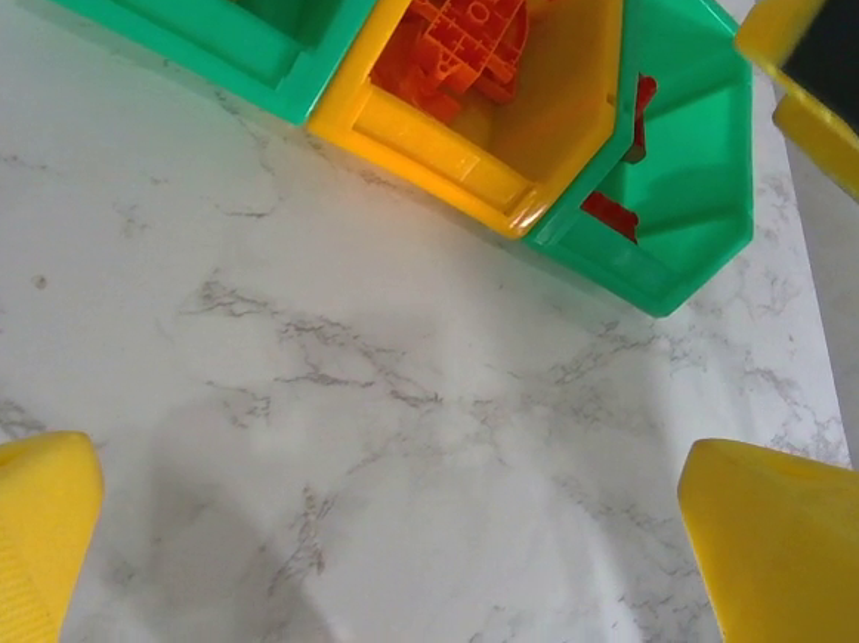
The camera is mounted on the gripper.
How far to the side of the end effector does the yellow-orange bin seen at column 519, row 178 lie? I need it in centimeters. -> About 5.9 cm right.
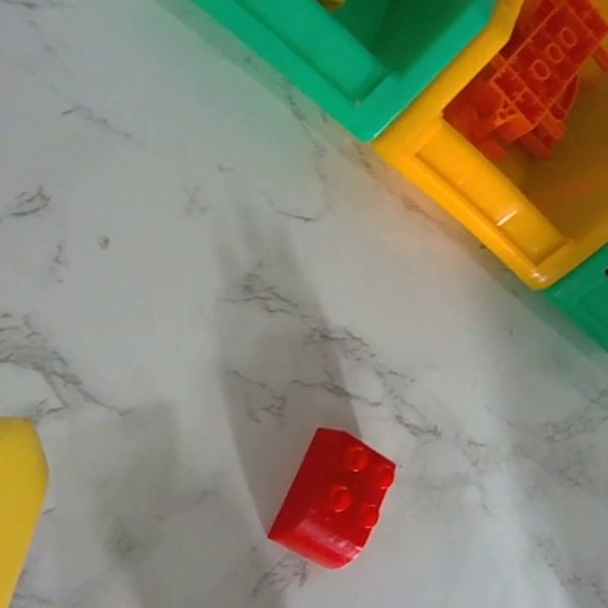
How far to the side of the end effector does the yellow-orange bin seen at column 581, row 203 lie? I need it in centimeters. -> About 11.7 cm right.
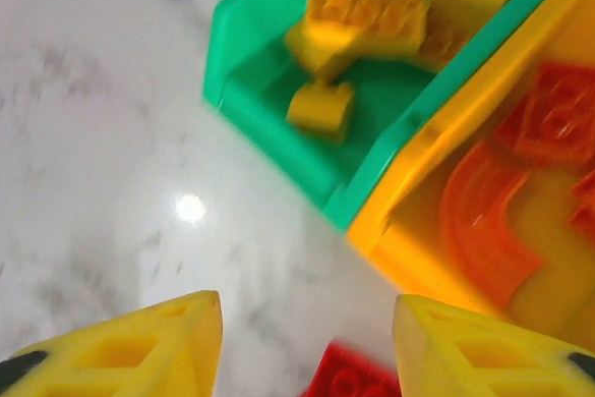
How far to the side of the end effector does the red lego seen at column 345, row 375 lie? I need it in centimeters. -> About 1.8 cm right.
